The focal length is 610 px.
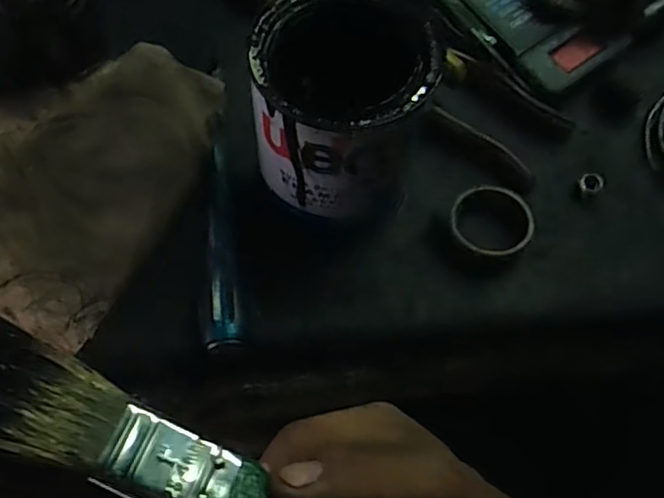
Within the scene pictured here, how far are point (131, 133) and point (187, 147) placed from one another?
0.032 m

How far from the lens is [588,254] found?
13.52 inches

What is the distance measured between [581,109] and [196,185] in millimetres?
236

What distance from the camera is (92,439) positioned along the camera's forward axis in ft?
0.503

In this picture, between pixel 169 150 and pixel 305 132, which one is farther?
pixel 169 150

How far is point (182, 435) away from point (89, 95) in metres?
0.269

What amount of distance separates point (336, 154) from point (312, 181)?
2.8cm

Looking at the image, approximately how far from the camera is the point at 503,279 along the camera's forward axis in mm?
334

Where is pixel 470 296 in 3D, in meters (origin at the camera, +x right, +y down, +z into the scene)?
(0.072, 0.026, 0.332)

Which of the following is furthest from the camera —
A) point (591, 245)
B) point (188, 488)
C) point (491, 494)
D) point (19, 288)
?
point (591, 245)

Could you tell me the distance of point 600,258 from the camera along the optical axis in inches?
13.56

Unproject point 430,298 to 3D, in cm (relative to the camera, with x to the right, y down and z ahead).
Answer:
(5.0, 2.6, 32.8)

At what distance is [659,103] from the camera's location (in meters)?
0.382

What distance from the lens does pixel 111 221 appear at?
1.068ft

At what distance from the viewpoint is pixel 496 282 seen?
0.334 meters

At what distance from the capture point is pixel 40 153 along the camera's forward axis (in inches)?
13.59

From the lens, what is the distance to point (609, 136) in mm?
379

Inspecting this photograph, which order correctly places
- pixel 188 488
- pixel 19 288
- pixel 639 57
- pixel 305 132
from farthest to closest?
pixel 639 57, pixel 19 288, pixel 305 132, pixel 188 488

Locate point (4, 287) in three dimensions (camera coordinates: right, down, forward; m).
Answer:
(-0.180, 0.021, 0.316)

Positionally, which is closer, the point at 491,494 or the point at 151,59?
the point at 491,494

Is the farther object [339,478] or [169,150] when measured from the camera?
[169,150]

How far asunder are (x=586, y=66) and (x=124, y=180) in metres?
0.271

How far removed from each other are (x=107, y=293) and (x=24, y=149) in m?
0.109
